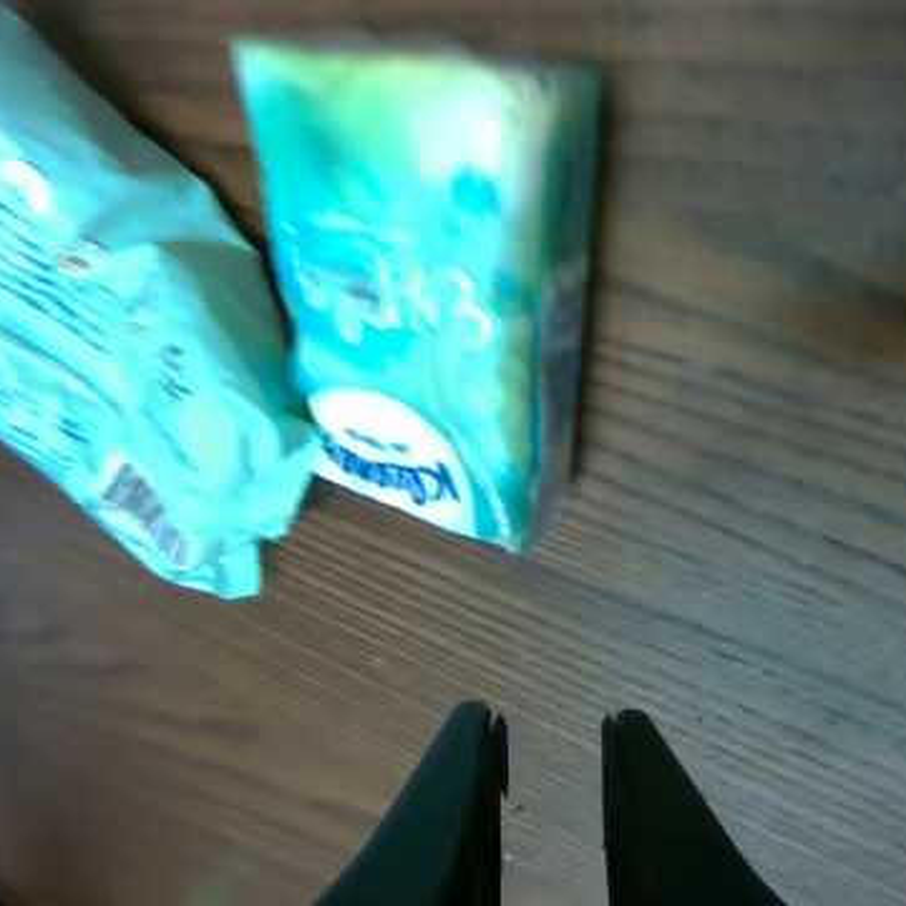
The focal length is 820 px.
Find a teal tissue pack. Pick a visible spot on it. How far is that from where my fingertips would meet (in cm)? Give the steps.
Where the fingertips would meet: pixel (572, 749), depth ≈ 9.5 cm
Teal tissue pack: pixel (426, 147), depth ≈ 10.7 cm
Ahead = object depth - fingertip depth = 10.7 - 9.5 = 1.2 cm
Right of the fingertips ≈ -1.9 cm
Down from the fingertips ≈ -7.5 cm
Straight-line distance = √(ahead² + right² + down²) = √(1.2² + (-1.9)² + (-7.5)²) = 7.8 cm
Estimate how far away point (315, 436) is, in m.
0.14
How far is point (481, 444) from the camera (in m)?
0.13
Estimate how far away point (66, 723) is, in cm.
28.0
